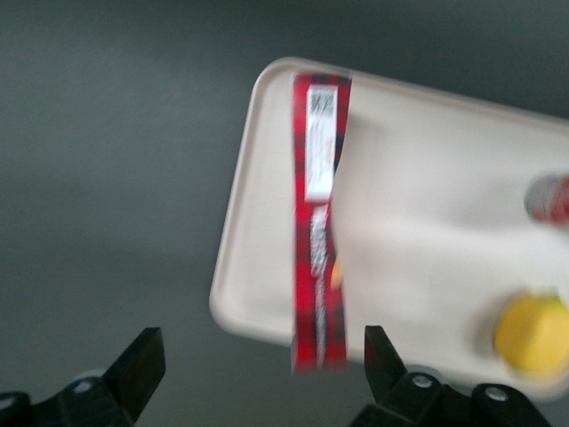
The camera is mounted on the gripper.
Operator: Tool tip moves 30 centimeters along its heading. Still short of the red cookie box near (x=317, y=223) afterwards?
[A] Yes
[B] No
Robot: B
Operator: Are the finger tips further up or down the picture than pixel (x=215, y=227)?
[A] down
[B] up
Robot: A
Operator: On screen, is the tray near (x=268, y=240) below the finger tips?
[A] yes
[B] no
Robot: B
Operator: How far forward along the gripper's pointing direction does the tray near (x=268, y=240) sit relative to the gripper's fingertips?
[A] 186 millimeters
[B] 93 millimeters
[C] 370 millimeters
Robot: A
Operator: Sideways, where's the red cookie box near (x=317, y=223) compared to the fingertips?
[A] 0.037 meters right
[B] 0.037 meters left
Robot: A
